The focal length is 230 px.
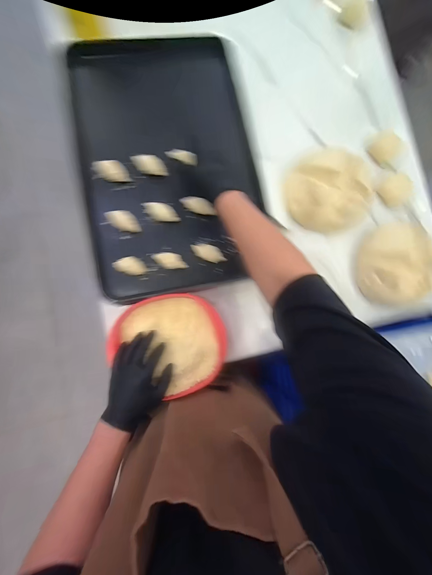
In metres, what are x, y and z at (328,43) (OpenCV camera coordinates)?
(0.353, -0.768, 0.718)

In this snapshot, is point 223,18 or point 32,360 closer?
point 223,18

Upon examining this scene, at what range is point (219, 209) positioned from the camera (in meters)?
0.44

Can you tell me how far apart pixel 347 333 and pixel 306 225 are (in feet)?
1.41

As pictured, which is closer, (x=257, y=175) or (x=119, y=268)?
(x=119, y=268)

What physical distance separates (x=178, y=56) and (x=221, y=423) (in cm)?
77.1

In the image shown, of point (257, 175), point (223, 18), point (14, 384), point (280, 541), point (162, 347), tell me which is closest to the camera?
point (280, 541)

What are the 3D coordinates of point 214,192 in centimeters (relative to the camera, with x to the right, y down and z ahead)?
(-0.4, -20.6, 49.5)

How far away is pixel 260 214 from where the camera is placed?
405mm

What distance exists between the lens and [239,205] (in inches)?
16.14

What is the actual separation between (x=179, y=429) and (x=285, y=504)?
0.667 feet

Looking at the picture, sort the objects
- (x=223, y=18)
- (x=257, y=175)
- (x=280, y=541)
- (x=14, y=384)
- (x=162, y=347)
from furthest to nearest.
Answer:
1. (x=14, y=384)
2. (x=223, y=18)
3. (x=257, y=175)
4. (x=162, y=347)
5. (x=280, y=541)

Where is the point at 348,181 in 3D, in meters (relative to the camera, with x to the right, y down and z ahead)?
(0.335, -0.270, 0.579)

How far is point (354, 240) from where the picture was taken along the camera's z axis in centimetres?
61.0

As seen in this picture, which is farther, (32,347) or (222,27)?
(32,347)

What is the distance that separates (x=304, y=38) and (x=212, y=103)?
18.49 inches

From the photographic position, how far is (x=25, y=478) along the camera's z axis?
1.41 m

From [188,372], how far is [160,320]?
0.13 meters

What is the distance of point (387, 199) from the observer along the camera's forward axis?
0.71 m

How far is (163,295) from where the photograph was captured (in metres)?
0.50

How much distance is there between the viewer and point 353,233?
1.989 feet

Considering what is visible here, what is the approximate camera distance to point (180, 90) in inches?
21.57

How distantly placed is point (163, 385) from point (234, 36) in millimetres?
1063
